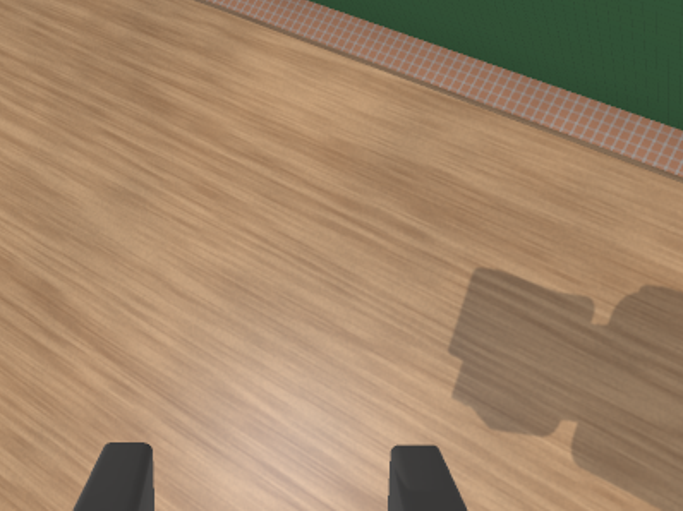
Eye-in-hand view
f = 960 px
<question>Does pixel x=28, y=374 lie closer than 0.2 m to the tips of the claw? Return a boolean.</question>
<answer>true</answer>
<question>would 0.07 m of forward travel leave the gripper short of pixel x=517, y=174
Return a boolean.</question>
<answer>true</answer>
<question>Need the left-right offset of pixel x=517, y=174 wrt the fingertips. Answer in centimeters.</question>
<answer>5.3 cm to the right</answer>
